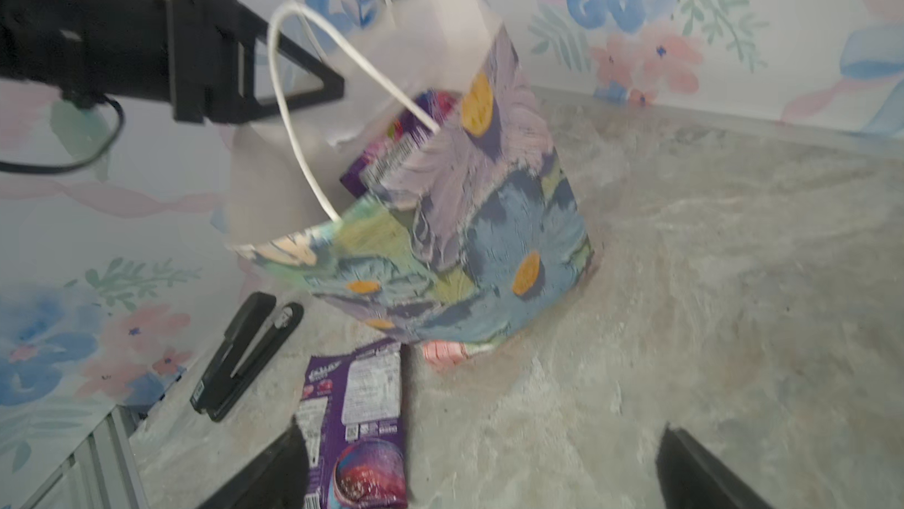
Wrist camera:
For a person standing where the camera is and facing the same way, which hand, right or left, is nearer to the black stapler?

Left.

If I pad the canvas so the black stapler ends up centred, which side needs the extra padding, left or right?

Left.

